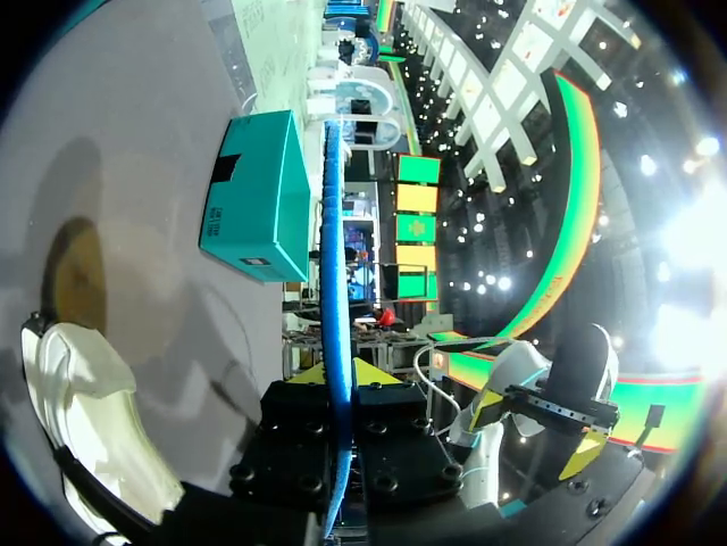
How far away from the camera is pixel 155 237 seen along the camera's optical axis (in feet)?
0.74

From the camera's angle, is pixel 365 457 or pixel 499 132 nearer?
pixel 365 457

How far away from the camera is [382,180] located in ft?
22.71

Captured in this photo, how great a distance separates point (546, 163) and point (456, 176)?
3477 mm

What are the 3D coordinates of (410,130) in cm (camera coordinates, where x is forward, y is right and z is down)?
(693.1, 184.0, -477.0)

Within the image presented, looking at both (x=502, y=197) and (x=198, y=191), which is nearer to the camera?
(x=198, y=191)

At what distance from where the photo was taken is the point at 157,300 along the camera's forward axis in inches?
9.10

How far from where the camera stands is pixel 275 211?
35.5 cm

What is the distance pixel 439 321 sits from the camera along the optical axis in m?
6.63

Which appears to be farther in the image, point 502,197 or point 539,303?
point 502,197

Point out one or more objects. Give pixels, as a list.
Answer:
- insole [332, 284]

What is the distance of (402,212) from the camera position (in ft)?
23.57

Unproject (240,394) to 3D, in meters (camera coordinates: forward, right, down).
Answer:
(0.460, -0.268, 0.282)

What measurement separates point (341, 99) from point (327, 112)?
51.6 cm

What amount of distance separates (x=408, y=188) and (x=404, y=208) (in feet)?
2.21

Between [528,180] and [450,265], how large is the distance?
3.64 m

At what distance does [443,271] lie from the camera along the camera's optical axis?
7.16 meters

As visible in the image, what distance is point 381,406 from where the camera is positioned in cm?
7.1
